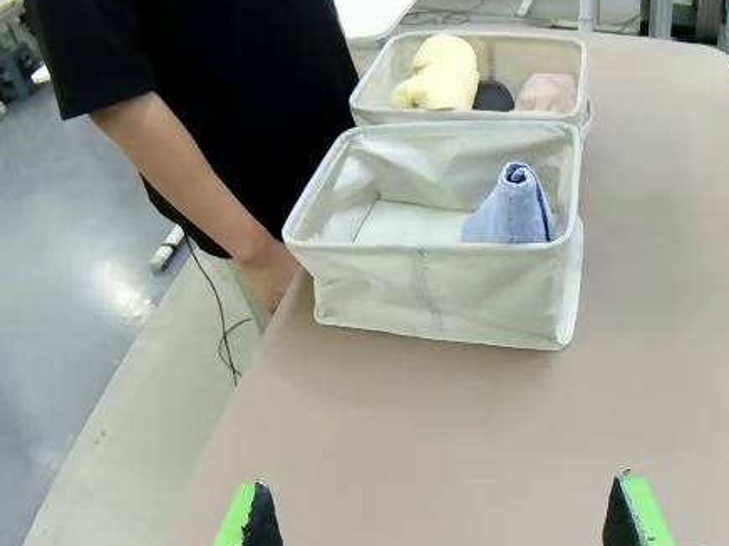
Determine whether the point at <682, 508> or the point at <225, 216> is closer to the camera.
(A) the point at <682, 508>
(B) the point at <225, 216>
A
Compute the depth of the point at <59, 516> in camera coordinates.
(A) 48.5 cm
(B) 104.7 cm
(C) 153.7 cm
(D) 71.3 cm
C
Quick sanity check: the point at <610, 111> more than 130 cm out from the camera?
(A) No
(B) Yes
A
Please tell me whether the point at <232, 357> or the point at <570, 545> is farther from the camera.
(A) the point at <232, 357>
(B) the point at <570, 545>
A
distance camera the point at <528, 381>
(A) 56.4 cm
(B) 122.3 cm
A
